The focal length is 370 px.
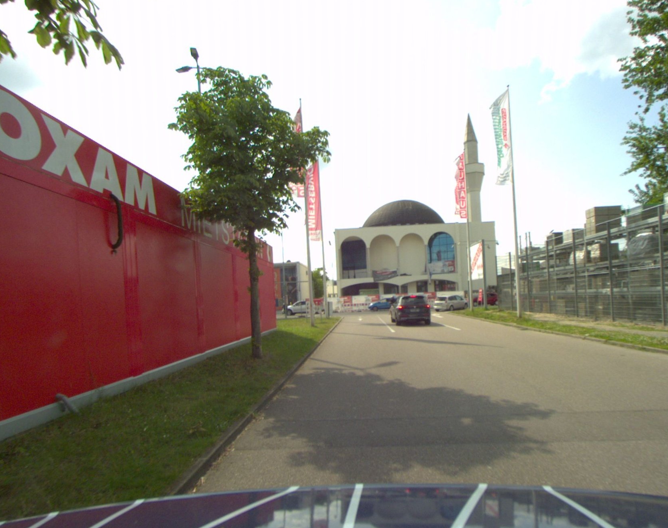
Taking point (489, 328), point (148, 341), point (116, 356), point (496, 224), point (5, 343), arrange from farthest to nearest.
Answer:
point (496, 224) > point (489, 328) > point (148, 341) > point (116, 356) > point (5, 343)

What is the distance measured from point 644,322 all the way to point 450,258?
41.0 m

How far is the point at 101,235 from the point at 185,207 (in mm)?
1716

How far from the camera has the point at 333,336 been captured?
1612 cm

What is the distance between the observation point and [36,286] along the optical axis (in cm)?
442

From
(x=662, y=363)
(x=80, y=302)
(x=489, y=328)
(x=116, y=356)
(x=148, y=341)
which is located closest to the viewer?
(x=80, y=302)

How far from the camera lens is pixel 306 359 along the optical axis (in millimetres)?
9780

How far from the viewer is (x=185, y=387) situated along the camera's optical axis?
20.7 ft

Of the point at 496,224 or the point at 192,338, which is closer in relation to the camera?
the point at 192,338

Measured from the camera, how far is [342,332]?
58.6 feet

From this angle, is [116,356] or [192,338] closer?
[116,356]

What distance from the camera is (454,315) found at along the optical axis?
2478 centimetres

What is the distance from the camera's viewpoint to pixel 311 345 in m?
12.1

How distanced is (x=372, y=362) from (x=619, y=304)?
11.6 metres

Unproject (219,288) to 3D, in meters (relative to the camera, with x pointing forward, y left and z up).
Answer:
(9.67, 2.90, -0.67)

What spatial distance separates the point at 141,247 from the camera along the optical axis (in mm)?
6537

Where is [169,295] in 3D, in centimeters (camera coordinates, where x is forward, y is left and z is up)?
(726, 311, -63)

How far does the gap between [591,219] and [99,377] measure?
19.2 metres

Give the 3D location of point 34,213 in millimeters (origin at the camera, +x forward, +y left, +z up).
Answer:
(4538, 3397, 556)

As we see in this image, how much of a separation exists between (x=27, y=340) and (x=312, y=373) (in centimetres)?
531

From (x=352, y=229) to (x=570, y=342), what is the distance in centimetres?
4393

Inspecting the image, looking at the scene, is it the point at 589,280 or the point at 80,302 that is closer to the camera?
the point at 80,302

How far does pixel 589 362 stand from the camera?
25.0ft
